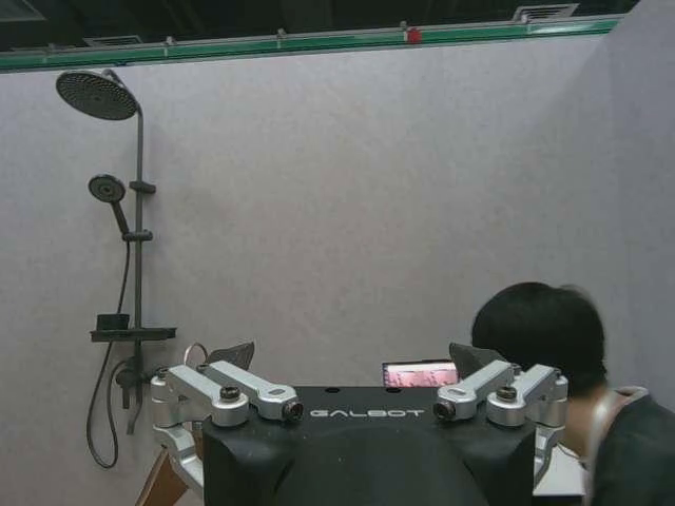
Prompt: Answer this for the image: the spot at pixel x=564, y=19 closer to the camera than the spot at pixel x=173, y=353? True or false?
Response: false

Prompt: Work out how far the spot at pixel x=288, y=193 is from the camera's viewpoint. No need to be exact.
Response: 5 ft

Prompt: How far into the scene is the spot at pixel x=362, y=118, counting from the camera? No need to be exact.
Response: 5 ft

